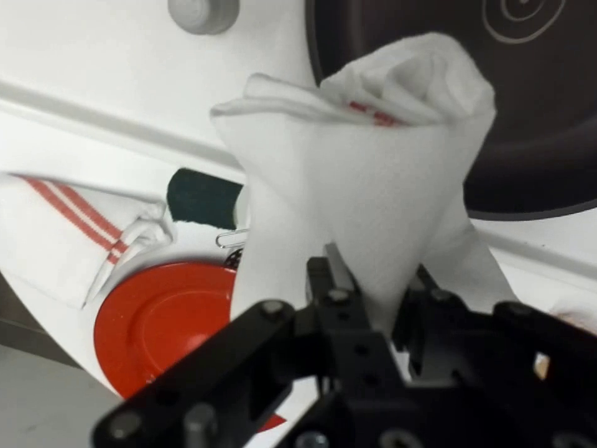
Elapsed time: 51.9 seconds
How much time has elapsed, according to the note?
The elapsed time is 51.9 seconds.

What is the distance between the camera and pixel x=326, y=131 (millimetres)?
Maybe 146 mm.

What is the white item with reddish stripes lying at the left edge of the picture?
A folded cloth or towel

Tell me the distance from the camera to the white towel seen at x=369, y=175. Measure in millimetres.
The white towel seen at x=369, y=175 sits about 141 mm away.

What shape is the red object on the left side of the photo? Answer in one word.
Round

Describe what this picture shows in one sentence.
A black gripper holds a white cloth above a white surface, with a red plate, a striped towel and a dark pan nearby.

